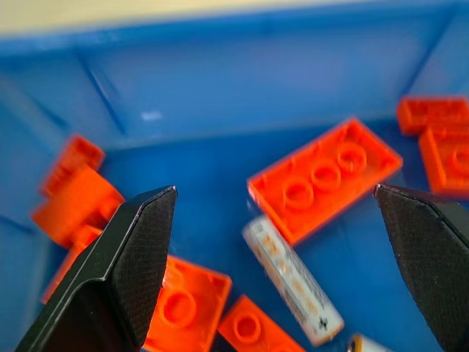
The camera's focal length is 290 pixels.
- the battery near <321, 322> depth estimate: 106 millimetres
